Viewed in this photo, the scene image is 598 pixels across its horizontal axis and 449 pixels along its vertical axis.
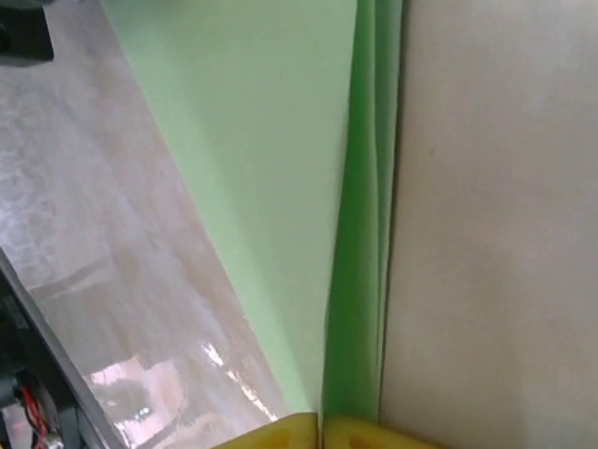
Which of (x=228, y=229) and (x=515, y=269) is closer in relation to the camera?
(x=515, y=269)

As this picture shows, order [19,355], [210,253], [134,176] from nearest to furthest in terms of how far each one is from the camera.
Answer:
[210,253]
[134,176]
[19,355]

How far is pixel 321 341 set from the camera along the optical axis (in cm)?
9.2

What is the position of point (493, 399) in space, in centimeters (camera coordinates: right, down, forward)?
(2.4, 2.2, 6.6)

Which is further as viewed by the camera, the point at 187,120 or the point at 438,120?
the point at 187,120

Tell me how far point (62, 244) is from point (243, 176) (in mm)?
157

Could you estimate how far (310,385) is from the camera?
0.320 feet

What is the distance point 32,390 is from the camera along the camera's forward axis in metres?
0.349

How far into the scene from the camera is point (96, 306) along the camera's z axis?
208 millimetres

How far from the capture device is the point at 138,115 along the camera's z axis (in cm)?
13.2

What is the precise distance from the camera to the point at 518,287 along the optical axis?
6.0 centimetres

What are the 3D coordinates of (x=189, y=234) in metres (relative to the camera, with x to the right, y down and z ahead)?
(-0.025, 0.002, 0.125)

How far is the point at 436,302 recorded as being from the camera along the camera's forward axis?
0.070m

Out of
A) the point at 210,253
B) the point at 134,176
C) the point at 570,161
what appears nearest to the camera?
the point at 570,161

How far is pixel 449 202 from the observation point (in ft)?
0.211

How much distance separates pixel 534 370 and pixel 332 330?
0.116 ft

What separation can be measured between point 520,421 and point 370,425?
0.026m

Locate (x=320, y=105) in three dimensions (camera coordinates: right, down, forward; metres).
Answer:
(0.003, -0.017, 0.078)

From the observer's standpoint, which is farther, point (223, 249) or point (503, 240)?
point (223, 249)

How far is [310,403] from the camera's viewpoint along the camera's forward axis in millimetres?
99

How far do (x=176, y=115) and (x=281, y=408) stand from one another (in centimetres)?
6.5

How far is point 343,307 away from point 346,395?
1.6 centimetres
